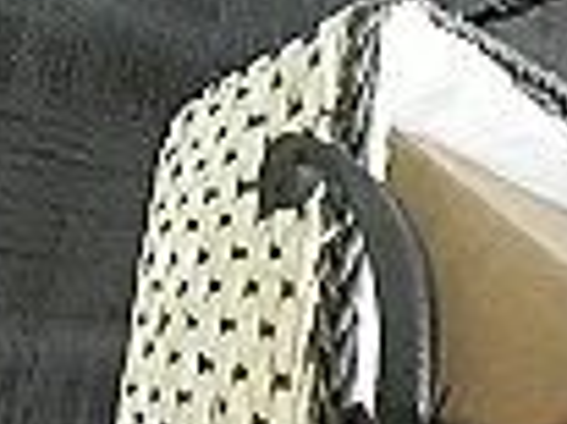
What's the camera depth reading for the surface at x=101, y=322? (Unit: cm)
62.6 cm.
What's the depth of the surface at x=189, y=19 in this frame? (Unit: cm)
71.5 cm.
Has the surface at x=151, y=101 got more than 120 cm of space between it and the camera?
No.
